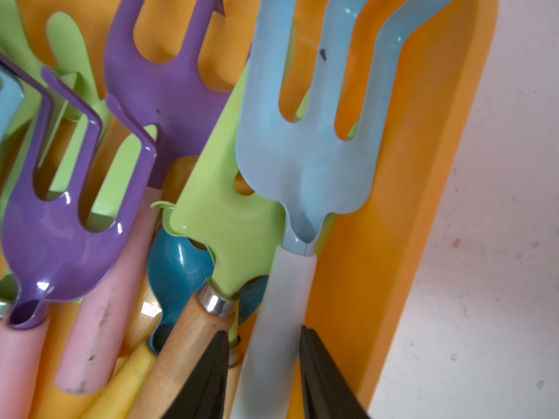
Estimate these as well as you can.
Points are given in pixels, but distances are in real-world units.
Prompt: Measure the straight-line distance from the spot at pixel [517, 222] to the spot at pixel [525, 70].
Response: 101 mm.

Prompt: How far does the spot at pixel [522, 167] sit from the spot at pixel [7, 152]?
Response: 318 mm.

Prompt: Which is at a greater distance from the camera, the spot at pixel [517, 222] or the spot at pixel [7, 152]?
Response: The spot at pixel [517, 222].

Prompt: what is distance between the spot at pixel [271, 270] and the spot at pixel [71, 115]
Response: 123 mm.

